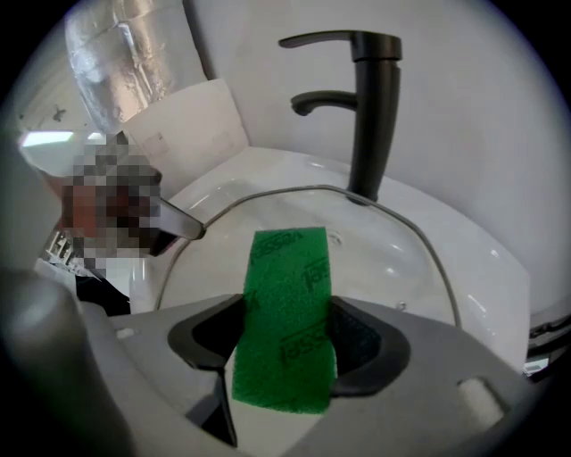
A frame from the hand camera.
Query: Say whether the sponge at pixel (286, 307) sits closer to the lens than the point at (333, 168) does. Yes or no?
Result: Yes.
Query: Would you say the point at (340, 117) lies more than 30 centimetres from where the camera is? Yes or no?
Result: No.
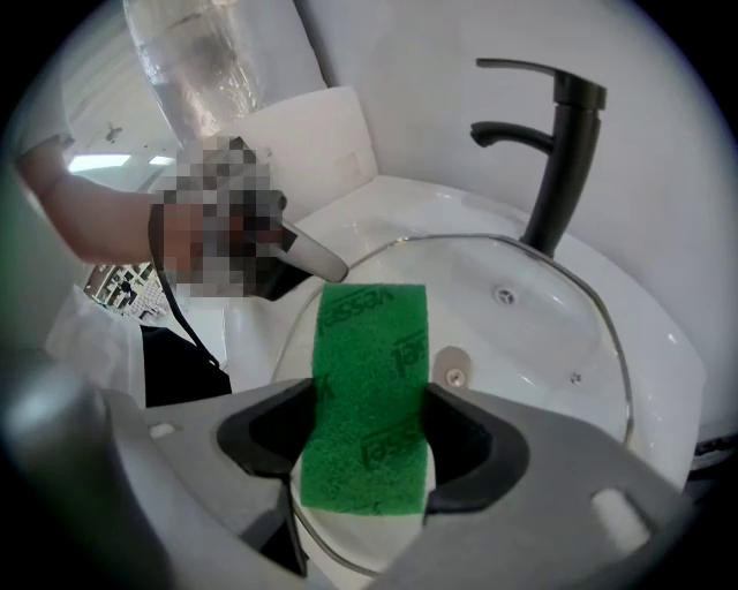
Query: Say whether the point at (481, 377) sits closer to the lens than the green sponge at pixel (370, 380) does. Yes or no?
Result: No.
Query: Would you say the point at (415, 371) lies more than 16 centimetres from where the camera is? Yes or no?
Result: No.
